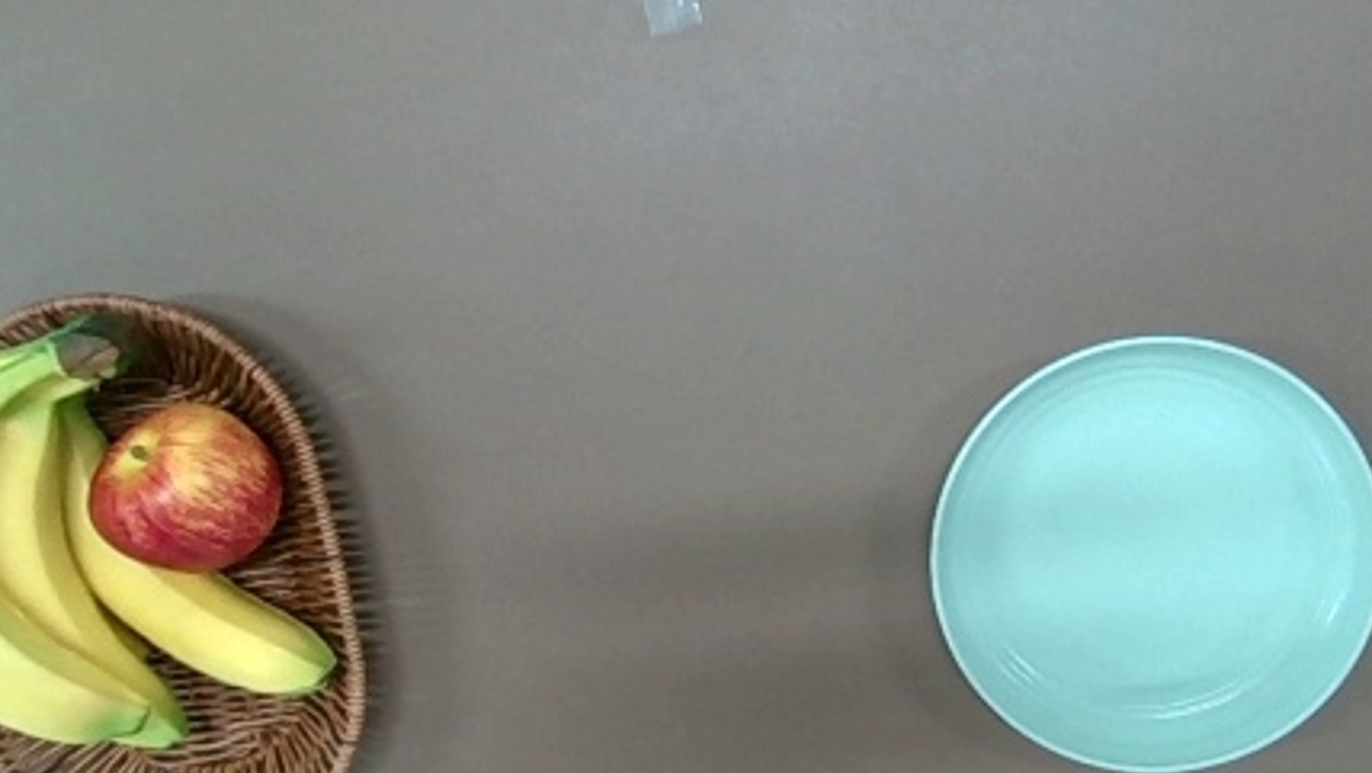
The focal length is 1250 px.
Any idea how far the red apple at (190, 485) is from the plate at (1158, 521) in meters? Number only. 0.42
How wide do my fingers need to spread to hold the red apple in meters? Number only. 0.07
